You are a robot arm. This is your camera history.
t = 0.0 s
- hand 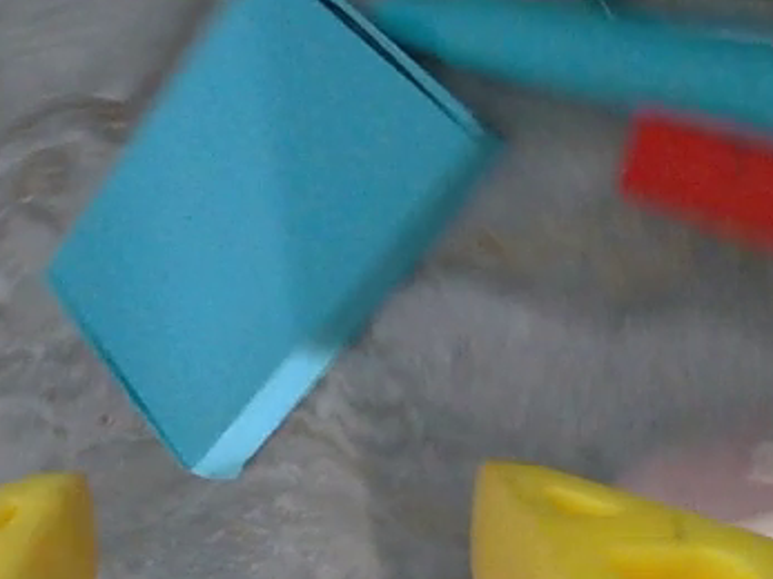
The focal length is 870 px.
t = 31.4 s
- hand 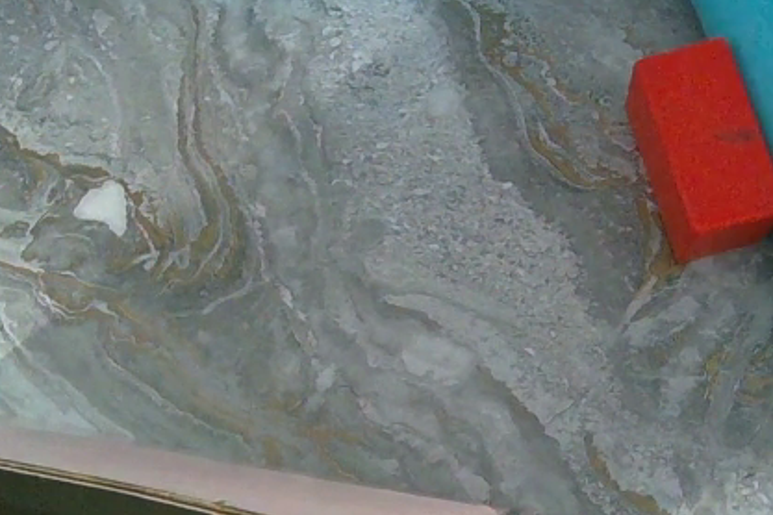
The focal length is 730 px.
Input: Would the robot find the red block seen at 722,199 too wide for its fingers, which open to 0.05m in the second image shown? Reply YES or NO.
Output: NO
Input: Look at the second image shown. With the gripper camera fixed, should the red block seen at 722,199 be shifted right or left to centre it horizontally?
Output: left
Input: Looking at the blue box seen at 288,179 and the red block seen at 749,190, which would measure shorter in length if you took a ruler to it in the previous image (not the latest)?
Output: red block
